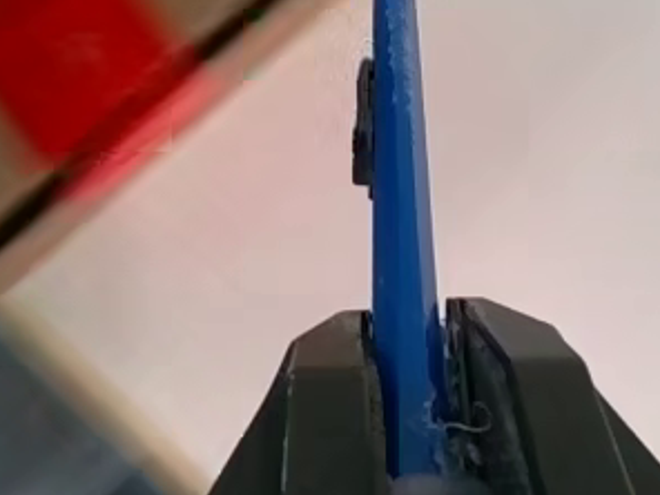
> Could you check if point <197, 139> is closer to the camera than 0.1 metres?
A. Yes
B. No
B
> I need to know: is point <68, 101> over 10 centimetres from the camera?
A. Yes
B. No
A
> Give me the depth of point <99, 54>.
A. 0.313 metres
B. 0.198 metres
B
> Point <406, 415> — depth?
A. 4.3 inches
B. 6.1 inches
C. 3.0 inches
C
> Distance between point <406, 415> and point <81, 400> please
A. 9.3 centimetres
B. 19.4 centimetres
B
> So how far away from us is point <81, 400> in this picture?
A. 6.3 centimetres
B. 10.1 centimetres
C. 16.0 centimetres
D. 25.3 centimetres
D
